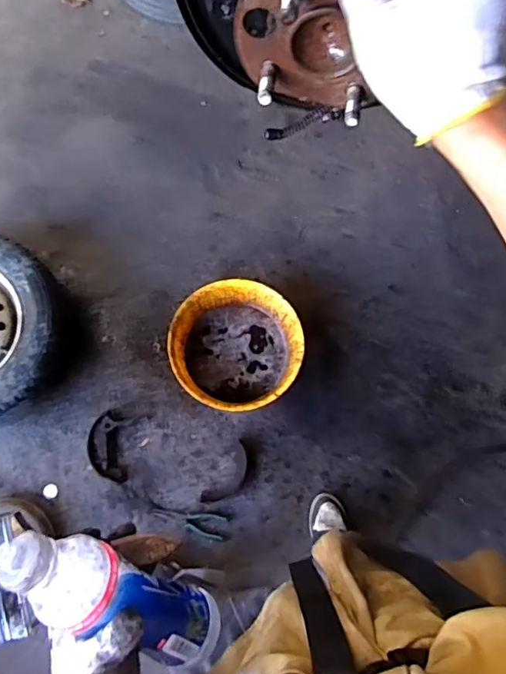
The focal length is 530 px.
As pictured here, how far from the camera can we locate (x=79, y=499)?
1.412m

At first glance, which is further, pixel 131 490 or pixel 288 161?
pixel 288 161

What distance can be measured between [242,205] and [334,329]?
0.485m

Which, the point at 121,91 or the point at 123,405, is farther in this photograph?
the point at 121,91

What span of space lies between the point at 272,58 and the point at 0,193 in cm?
151.5

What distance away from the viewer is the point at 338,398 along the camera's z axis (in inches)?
61.64

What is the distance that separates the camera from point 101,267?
5.300 feet

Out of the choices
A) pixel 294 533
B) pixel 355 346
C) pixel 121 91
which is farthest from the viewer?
pixel 121 91

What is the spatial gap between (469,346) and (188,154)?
3.390 feet

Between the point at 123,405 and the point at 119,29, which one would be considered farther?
the point at 119,29

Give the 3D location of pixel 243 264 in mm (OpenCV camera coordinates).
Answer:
(-30, -217, 1612)

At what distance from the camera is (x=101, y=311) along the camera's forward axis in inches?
61.64

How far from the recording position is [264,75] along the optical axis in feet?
1.381

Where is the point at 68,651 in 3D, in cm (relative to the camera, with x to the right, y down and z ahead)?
(-14.5, 24.6, 40.7)

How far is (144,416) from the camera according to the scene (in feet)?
4.863

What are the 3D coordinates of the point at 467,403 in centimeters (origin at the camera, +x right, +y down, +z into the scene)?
(59.5, 18.8, 150.1)

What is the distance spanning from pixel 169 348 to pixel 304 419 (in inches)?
17.28

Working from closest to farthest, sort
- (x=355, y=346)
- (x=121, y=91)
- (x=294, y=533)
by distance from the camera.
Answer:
(x=294, y=533)
(x=355, y=346)
(x=121, y=91)

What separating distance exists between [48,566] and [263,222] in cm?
139.4

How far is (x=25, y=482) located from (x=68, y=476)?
117mm

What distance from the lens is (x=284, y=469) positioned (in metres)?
1.446

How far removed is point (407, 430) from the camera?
1.521 m

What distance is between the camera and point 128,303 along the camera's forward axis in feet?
5.181
